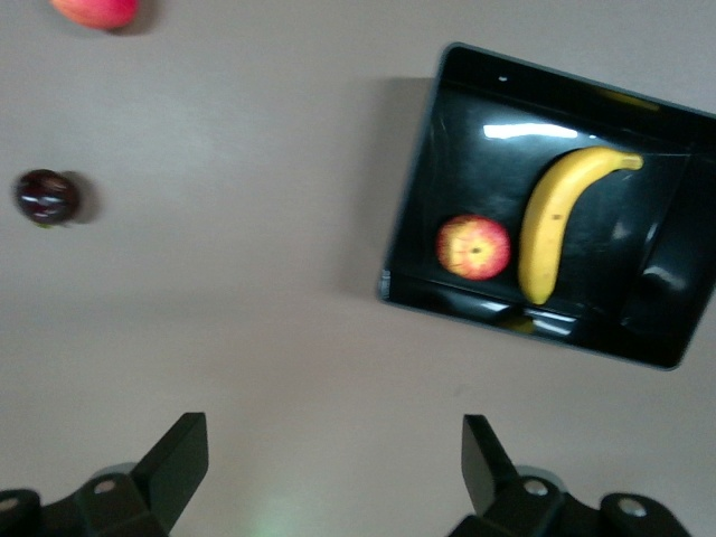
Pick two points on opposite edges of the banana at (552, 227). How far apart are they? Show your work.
True span ≈ 16.4 cm
Endpoints: (518, 276), (608, 148)
Span in pixels = sqrt((608 - 518)^2 + (276 - 148)^2) = 156 px
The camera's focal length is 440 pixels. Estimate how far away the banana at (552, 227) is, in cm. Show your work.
Distance from the camera = focal length * true span / span in pixels = 440 * 16.4 / 156 = 46.3 cm
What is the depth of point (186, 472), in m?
0.133
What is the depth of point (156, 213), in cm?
50.6
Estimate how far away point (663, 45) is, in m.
0.455
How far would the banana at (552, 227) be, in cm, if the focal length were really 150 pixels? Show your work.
Distance from the camera = focal length * true span / span in pixels = 150 * 16.4 / 156 = 15.8 cm
